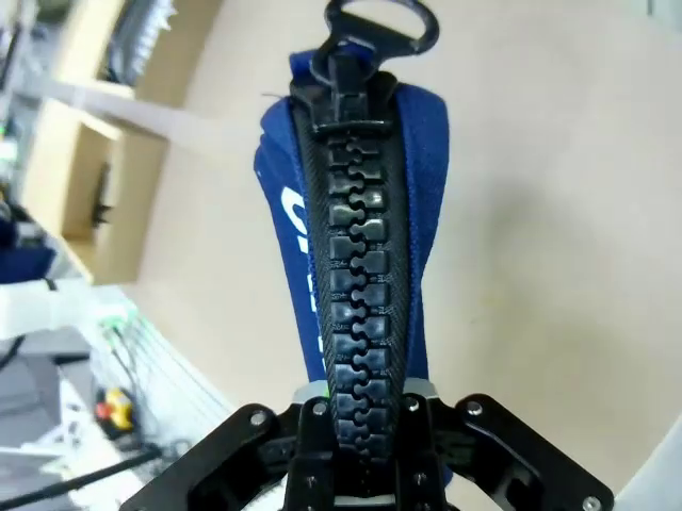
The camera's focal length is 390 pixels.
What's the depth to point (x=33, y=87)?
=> ~2044 mm.
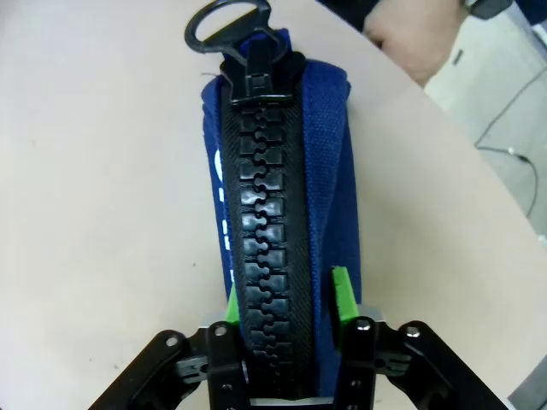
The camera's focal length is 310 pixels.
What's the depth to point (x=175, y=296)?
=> ~200 mm.
